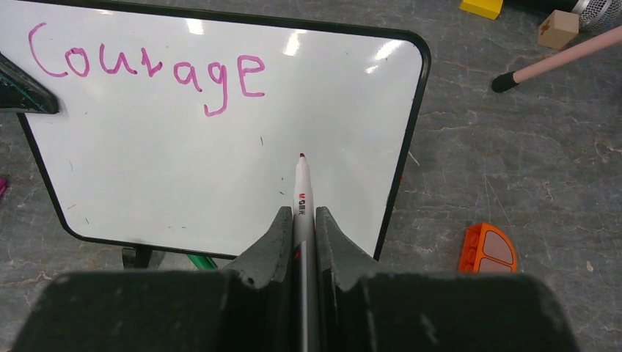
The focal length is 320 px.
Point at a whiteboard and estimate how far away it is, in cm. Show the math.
Pixel: (232, 92)
Edge pixels: (26, 115), (406, 152)
Apparent size = √((406 - 26)² + (152 - 115)²) = 382 px
Actual size ≈ 29.1 cm
Depth = focal length · actual size / apparent size = 320 · 29.1 / 382 = 24.4 cm
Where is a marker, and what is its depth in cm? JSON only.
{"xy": [305, 269], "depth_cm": 10.1}
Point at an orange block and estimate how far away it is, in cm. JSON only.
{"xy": [488, 253], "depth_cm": 29.6}
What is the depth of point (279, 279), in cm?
7.3
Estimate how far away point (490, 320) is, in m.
0.031
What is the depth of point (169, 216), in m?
0.280
